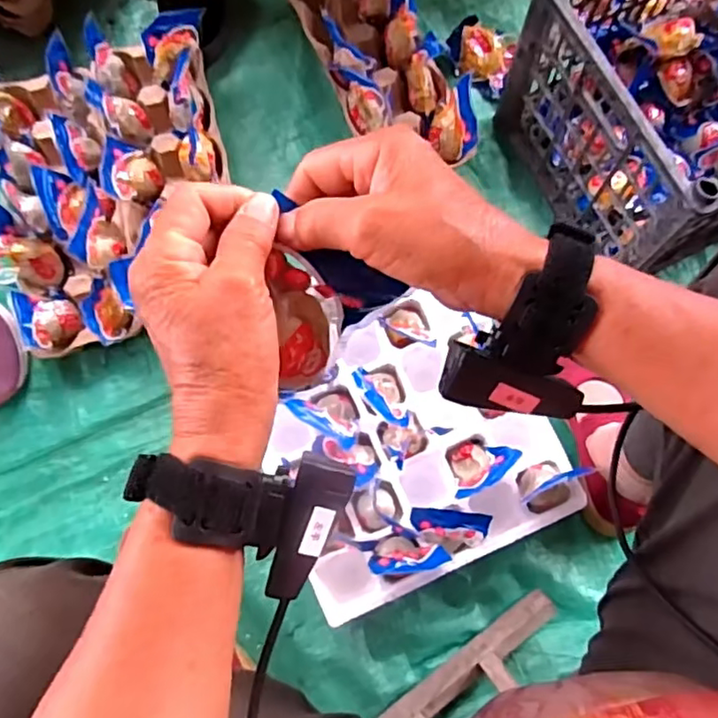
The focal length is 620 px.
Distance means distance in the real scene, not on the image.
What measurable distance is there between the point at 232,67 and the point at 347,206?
769mm

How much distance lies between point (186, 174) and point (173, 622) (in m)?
0.703

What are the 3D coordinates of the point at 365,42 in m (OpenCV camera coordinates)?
(0.013, -0.441, 0.908)

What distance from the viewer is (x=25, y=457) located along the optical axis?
0.793 m

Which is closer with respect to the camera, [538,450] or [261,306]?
[261,306]

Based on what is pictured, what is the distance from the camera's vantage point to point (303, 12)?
91.1 cm

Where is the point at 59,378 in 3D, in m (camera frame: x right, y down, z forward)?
(-0.381, 0.030, 0.816)

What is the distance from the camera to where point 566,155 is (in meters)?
0.807

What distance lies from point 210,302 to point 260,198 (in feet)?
0.235

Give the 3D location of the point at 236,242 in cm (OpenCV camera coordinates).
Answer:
(-5.6, -5.3, 29.6)

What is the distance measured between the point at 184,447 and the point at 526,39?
2.259 ft

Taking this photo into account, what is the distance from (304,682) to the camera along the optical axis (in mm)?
707

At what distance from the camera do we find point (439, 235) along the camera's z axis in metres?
0.277

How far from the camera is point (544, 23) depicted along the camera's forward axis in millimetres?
709

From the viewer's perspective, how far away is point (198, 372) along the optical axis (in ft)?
0.892

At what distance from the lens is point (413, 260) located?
28.0cm

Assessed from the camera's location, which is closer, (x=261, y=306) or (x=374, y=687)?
(x=261, y=306)

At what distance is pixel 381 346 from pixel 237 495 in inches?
20.79

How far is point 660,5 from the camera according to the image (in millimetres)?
841

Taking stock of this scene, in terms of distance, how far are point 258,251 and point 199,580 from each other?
151mm
